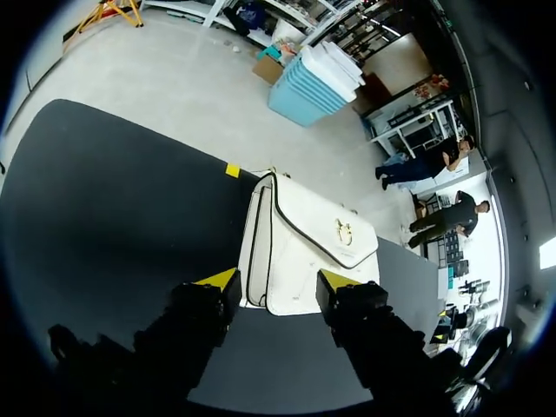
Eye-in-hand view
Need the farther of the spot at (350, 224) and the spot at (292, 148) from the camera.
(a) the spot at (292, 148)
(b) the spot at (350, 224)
a
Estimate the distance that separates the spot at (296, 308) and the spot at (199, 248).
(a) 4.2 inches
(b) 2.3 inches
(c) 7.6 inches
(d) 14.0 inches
a
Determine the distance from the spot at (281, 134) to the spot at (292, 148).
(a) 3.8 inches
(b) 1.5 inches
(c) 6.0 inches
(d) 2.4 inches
c
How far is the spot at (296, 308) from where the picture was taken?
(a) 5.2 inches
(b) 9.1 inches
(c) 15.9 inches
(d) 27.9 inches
a
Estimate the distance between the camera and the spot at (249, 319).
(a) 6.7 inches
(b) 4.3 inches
a
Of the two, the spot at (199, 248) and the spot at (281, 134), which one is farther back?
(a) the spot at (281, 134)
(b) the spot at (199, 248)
a
